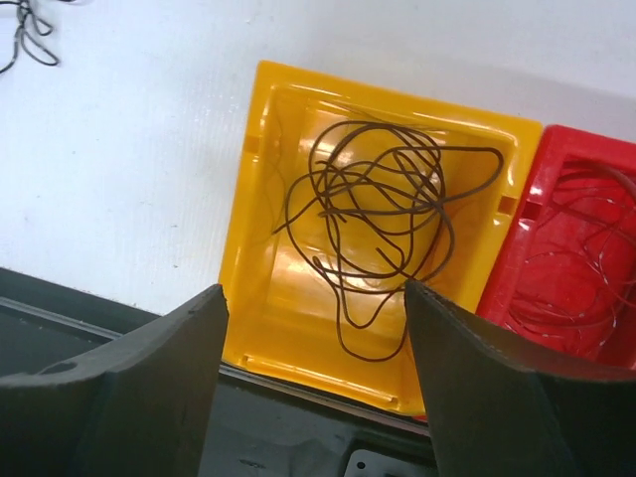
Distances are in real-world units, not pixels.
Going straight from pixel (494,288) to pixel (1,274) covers 13.4 inches.
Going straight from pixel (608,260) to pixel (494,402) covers 8.2 inches.
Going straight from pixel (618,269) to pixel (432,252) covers 4.4 inches.
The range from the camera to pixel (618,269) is 9.1 inches.
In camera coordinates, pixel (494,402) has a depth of 3.0 inches.
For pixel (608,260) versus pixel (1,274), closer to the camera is pixel (608,260).
